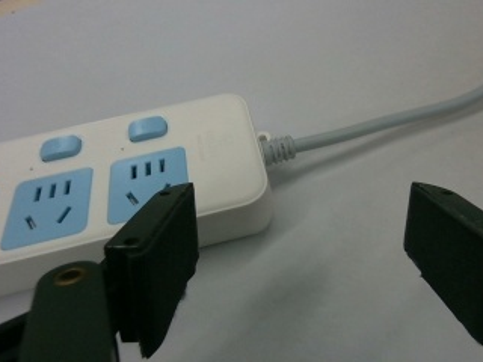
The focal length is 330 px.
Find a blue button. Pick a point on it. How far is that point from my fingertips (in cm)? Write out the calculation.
Where the fingertips would meet: pixel (304, 202), depth ≈ 11.4 cm
Blue button: pixel (148, 128), depth ≈ 15.7 cm
Ahead = object depth - fingertip depth = 15.7 - 11.4 = 4.3 cm
Right of the fingertips ≈ -7.1 cm
Down from the fingertips ≈ -3.3 cm
Distance = √(ahead² + right² + down²) = √(4.3² + (-7.1)² + (-3.3)²) = 8.9 cm
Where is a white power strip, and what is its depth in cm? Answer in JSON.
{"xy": [53, 187], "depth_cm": 14.4}
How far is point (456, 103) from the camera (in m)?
0.194
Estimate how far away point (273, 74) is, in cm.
22.6
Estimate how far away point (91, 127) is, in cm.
16.4
